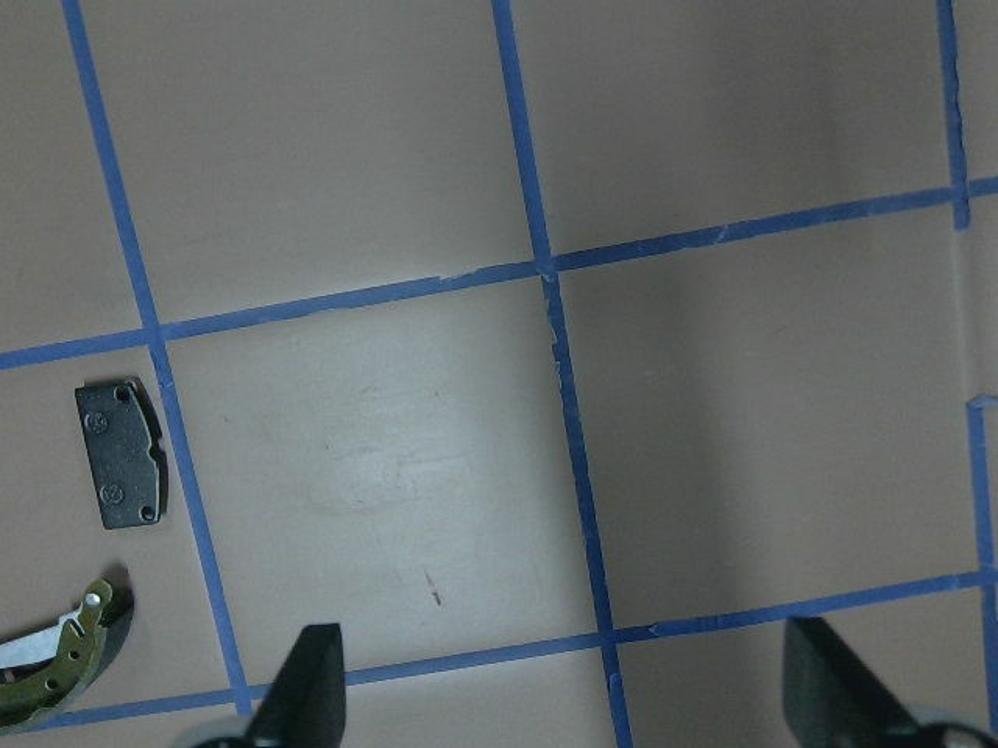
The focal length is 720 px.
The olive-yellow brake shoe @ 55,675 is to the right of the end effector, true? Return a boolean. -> false
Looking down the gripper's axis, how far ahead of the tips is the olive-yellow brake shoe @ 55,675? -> The forward offset of the olive-yellow brake shoe @ 55,675 from the gripper's fingertips along the tool axis is 27.3cm.
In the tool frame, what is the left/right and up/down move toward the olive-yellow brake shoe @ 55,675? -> Aligning the claw with the olive-yellow brake shoe @ 55,675 in the gripper frame takes 29.6cm to the left and 16.3cm down.
